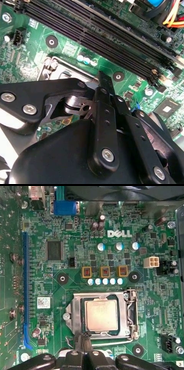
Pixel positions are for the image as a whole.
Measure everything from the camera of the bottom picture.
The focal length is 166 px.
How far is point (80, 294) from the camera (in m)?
0.168
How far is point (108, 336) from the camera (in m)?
0.165
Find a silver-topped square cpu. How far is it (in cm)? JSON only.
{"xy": [101, 314], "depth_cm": 16.5}
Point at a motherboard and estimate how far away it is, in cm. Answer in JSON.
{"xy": [74, 241], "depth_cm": 17.4}
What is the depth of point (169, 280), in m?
0.176
